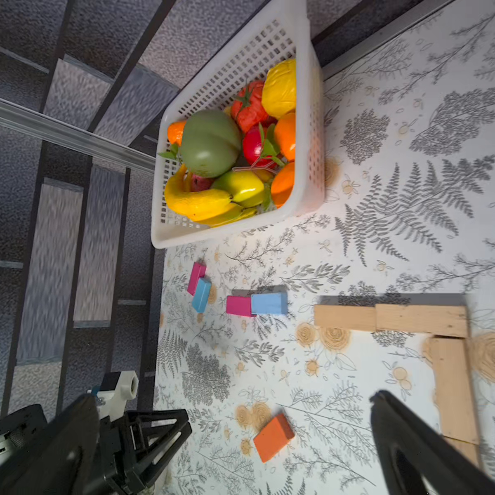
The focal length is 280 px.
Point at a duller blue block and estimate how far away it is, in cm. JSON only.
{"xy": [204, 286], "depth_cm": 54.3}
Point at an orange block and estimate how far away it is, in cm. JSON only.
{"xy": [275, 435], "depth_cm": 37.1}
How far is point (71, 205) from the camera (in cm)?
64.4
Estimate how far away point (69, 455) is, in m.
0.080
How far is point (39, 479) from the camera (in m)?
0.069
